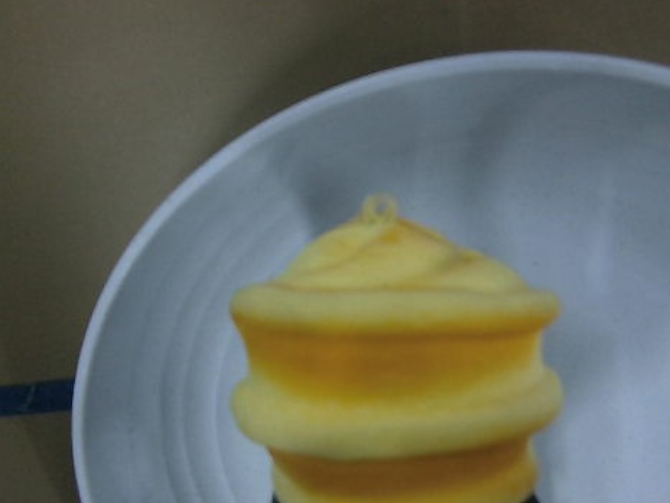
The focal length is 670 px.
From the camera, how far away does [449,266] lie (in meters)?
0.131

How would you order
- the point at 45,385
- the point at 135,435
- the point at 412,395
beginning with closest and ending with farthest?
the point at 412,395, the point at 135,435, the point at 45,385

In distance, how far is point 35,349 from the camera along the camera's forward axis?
0.188 m

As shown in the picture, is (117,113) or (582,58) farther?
(117,113)

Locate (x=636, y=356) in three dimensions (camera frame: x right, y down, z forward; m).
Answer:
(0.072, 0.025, 0.158)

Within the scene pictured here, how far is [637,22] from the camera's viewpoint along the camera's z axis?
13.6 centimetres

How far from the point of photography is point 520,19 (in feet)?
0.456

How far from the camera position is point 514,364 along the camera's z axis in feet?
0.423

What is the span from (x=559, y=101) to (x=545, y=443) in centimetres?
9.0

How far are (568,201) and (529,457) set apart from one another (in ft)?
0.182

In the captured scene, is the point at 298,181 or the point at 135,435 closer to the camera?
the point at 298,181

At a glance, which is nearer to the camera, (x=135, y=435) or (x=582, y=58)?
(x=582, y=58)

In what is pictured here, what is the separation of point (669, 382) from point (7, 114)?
17.3 cm

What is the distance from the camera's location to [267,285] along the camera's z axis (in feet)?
0.426

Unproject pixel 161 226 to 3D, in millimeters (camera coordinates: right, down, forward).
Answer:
(-36, -5, 138)

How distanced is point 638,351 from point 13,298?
162 millimetres

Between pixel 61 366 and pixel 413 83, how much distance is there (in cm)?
12.9

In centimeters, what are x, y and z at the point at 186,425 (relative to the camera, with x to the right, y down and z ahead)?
(-3.9, 4.6, 17.8)

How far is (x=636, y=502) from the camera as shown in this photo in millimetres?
171

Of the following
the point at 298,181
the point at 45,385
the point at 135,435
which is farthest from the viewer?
the point at 45,385

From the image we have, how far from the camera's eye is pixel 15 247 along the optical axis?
177 millimetres

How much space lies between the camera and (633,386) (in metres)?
0.160
